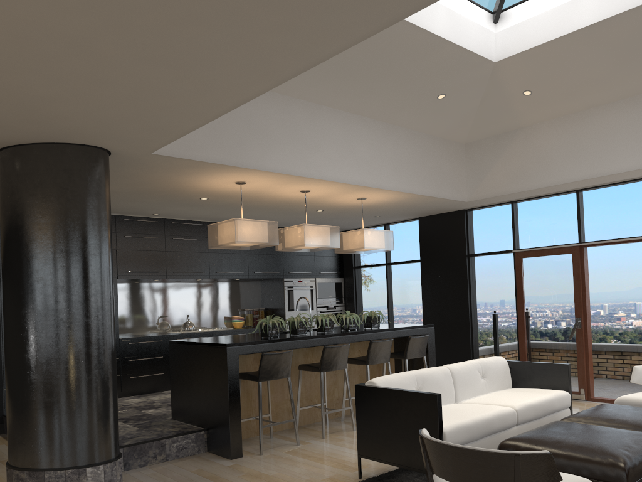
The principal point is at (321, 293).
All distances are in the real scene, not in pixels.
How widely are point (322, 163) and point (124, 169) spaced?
2042 millimetres

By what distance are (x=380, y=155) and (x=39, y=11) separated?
4.65 metres

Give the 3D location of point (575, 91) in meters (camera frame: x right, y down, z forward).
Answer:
(2.87, -2.28, 6.25)

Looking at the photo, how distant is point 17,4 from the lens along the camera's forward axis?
2353 millimetres

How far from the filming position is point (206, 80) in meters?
3.23

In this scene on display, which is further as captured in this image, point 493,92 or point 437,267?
point 437,267

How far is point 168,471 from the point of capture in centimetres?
481

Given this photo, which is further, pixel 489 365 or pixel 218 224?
pixel 218 224

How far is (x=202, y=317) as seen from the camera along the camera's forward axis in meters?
9.19

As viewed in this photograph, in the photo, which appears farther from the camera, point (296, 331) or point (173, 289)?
point (173, 289)

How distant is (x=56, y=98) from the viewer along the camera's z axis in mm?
3414

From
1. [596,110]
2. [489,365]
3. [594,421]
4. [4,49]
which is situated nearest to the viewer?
[4,49]

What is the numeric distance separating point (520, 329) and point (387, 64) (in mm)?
4156

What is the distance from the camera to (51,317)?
168 inches

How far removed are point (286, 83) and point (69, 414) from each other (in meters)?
3.64

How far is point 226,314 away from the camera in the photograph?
31.2 ft

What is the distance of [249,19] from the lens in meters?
2.56

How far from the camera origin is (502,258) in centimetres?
806

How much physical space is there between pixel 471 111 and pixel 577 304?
283cm

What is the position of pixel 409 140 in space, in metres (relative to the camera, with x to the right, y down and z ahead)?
(1.12, -1.93, 6.99)

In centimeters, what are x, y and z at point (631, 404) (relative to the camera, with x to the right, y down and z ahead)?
(280, 100, 500)

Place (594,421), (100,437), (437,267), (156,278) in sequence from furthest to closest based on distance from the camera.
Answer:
(437,267), (156,278), (100,437), (594,421)

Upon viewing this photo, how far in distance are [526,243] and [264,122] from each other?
167 inches
